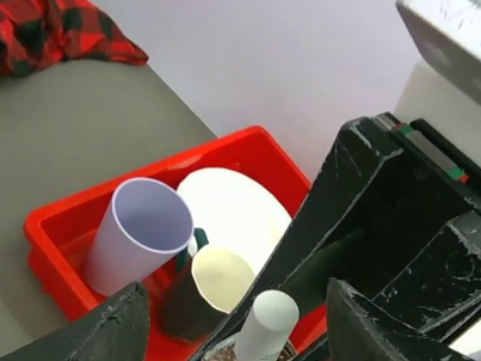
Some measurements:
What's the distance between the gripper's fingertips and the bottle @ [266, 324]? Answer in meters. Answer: about 0.014 meters
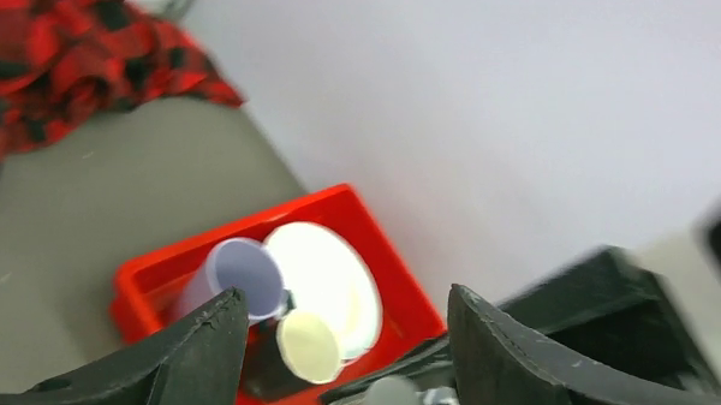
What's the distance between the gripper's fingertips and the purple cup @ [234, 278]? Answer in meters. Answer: about 0.382 meters
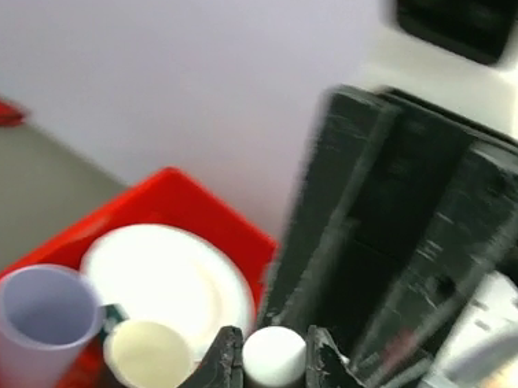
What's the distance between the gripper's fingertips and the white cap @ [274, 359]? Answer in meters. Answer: about 0.029 meters
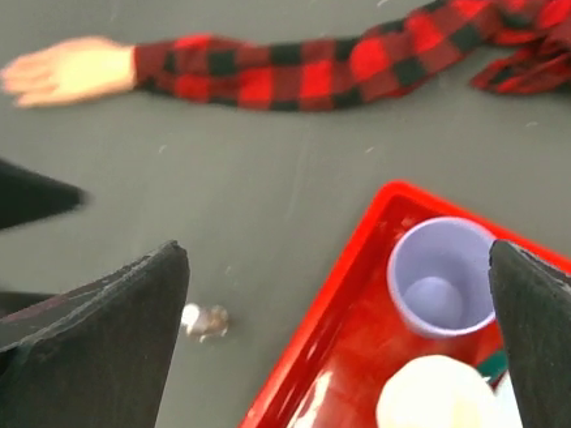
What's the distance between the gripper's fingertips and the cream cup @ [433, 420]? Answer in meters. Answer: about 0.263 meters
